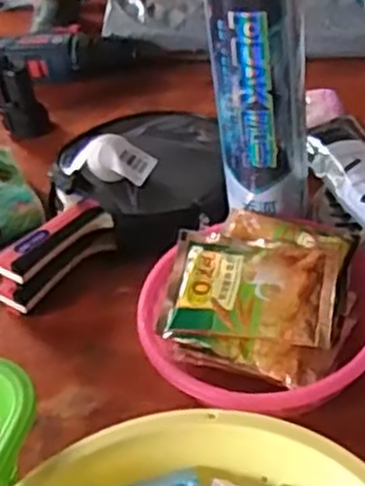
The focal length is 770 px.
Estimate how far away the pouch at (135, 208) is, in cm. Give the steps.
Edges: (50, 181), (224, 181)
True span ≈ 15.2 cm
Apparent span = 224 − 50 = 174 px
Depth = focal length × true span ÷ apparent span = 770 × 15.2 ÷ 174 = 67.3 cm
